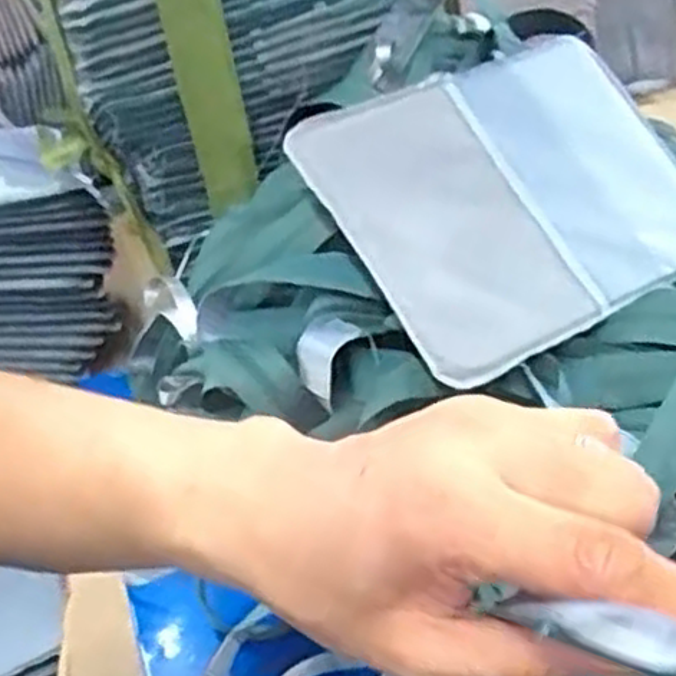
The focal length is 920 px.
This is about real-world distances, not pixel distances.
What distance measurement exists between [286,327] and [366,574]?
0.42 meters

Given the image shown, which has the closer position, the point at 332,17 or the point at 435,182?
the point at 435,182

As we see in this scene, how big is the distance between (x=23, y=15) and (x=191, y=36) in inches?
26.45

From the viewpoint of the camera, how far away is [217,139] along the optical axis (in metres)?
0.73

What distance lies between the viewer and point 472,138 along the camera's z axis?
685mm

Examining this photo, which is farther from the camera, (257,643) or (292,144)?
(292,144)

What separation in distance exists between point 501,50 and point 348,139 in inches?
6.62

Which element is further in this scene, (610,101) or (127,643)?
(610,101)

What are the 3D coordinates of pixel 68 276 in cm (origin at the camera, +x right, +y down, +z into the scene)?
(-25.5, -5.7, 87.6)

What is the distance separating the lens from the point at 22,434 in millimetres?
356

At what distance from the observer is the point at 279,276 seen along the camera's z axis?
674 millimetres

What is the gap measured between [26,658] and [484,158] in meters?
0.54

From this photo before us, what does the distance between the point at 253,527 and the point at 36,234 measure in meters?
0.64

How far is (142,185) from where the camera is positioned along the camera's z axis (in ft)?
2.56

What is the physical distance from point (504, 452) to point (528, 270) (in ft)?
1.36

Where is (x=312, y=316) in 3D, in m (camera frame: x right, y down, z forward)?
(-0.018, -0.015, 0.648)

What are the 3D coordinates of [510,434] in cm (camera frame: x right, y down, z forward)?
(4.7, 2.7, 25.0)

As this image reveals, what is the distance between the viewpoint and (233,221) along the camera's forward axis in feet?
2.34

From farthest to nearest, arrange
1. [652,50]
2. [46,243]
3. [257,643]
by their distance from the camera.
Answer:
[652,50] > [46,243] > [257,643]

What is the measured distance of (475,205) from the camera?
0.66 meters

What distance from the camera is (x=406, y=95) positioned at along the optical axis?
69.6 cm

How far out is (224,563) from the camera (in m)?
0.29

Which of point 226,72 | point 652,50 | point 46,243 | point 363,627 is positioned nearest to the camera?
point 363,627
